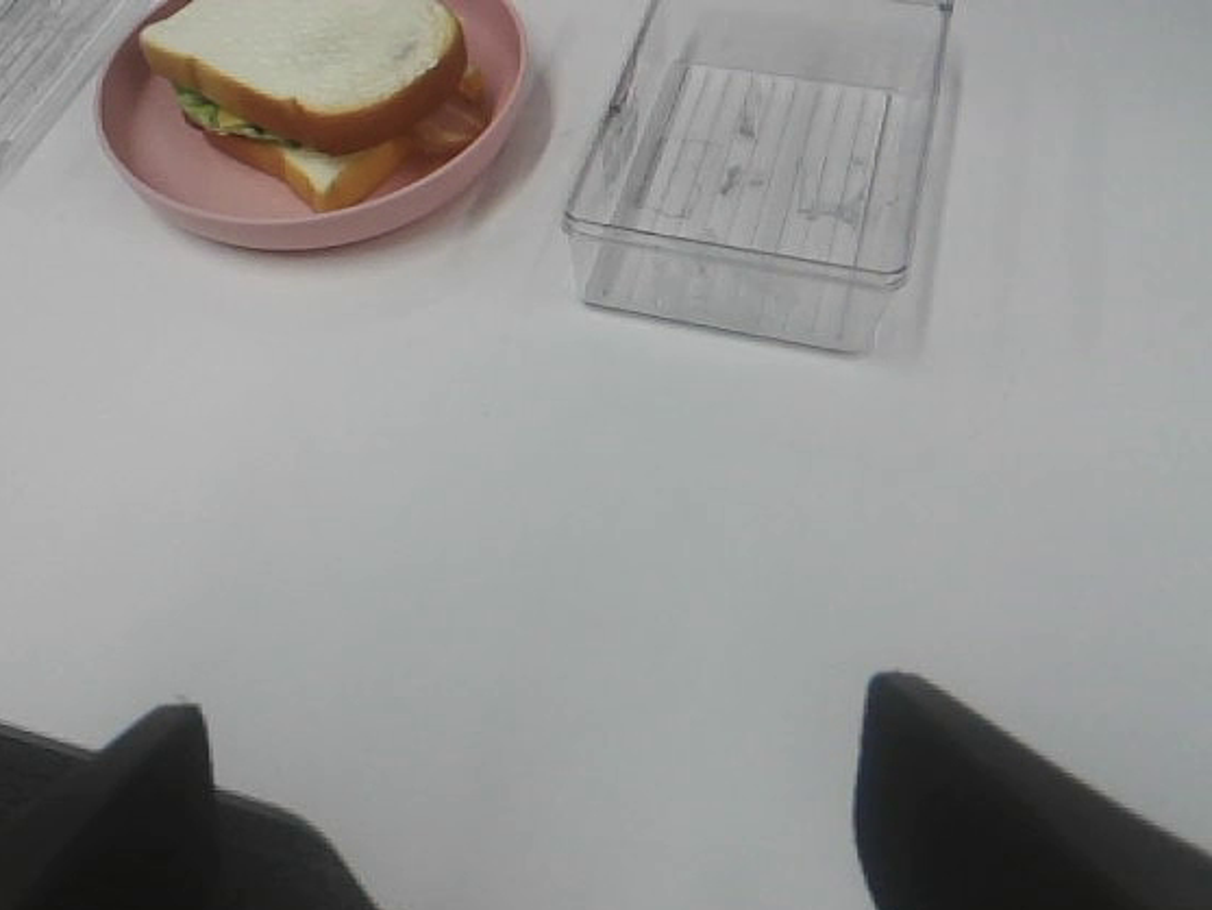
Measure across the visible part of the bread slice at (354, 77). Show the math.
True span ≈ 13.4 cm
Edge pixels: (166, 77), (460, 77)
Span in pixels = 460 - 166 = 294 px
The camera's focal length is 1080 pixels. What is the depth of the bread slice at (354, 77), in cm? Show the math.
Depth = focal length × true span / span in pixels = 1080 × 13.4 / 294 = 49.2 cm
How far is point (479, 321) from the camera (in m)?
0.458
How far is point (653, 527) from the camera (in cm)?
39.7
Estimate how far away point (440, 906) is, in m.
0.326
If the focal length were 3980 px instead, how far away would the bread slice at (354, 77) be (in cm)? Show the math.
Depth = focal length × true span / span in pixels = 3980 × 13.4 / 294 = 181.4 cm
